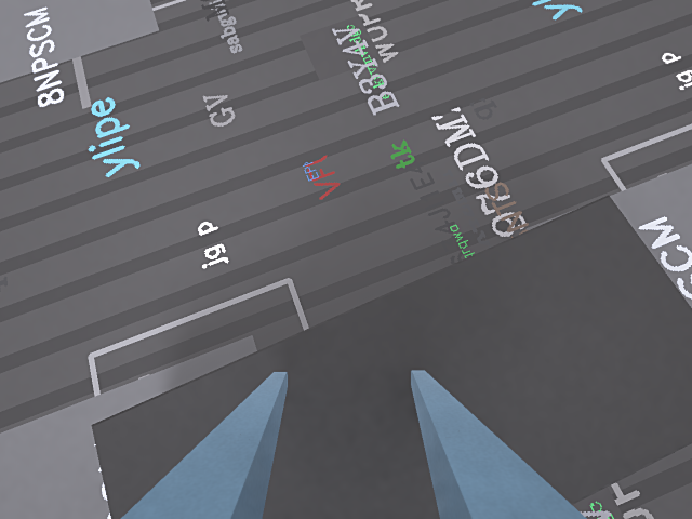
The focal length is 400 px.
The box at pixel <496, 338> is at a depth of 13 cm.
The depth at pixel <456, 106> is 21 cm.
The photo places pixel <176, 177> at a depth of 20 cm.
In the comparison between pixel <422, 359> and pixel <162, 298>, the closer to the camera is pixel <422, 359>.
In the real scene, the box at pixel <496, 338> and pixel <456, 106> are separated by 13 cm, point to point.
